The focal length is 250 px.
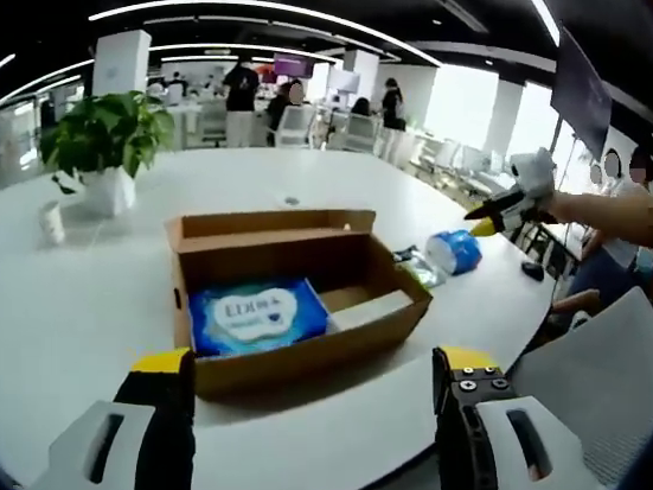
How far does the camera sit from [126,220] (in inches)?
17.30

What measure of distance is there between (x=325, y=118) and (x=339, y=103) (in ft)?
1.615

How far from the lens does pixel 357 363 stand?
0.295m

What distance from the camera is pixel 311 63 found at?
2.864 meters

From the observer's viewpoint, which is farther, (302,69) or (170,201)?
(302,69)

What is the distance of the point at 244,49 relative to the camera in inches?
186.91

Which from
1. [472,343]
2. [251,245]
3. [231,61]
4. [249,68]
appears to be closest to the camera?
[251,245]

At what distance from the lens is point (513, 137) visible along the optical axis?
138.42 inches

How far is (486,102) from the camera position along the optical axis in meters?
3.794

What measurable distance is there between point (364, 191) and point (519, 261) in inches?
22.47

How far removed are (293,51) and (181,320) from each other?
727.2 cm

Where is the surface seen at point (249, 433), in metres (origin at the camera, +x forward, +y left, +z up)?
(0.195, 0.076, -0.195)

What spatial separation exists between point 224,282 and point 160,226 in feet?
0.878

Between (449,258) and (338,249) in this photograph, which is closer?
(338,249)

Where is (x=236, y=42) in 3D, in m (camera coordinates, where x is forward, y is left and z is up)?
(4.693, 2.312, 5.366)

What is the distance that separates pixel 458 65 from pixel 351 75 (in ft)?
9.664

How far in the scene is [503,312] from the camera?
0.416 m

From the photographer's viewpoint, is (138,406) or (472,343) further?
(472,343)

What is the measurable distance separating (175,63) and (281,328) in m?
7.186

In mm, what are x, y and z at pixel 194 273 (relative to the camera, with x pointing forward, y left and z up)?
(291, 169, -37)

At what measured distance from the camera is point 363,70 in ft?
16.671

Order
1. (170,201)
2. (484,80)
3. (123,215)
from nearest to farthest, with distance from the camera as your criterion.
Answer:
(123,215) → (170,201) → (484,80)

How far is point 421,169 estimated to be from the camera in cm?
441.2
